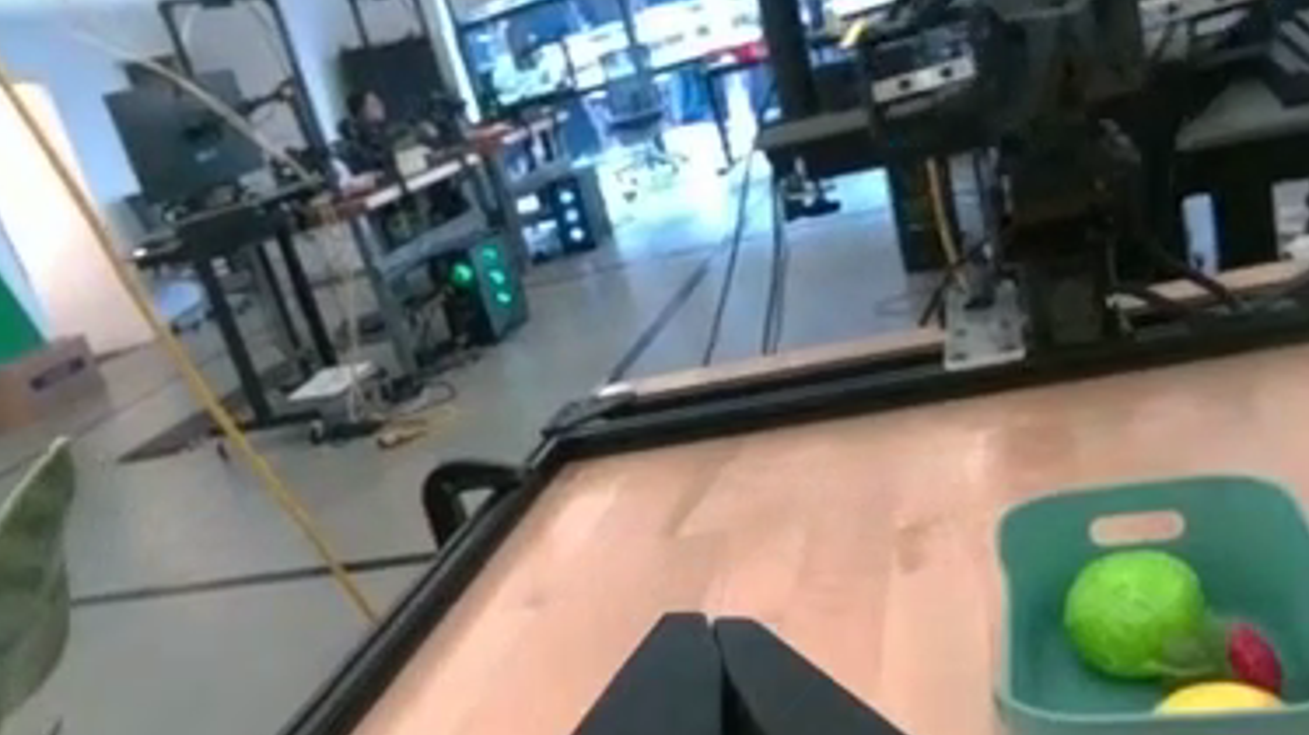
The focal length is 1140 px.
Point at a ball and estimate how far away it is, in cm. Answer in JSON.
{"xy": [1135, 614], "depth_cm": 39.3}
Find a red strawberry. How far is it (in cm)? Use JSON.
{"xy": [1251, 656], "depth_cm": 37.0}
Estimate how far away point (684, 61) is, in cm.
494.5
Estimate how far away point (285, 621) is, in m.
2.749
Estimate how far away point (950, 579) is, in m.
0.524
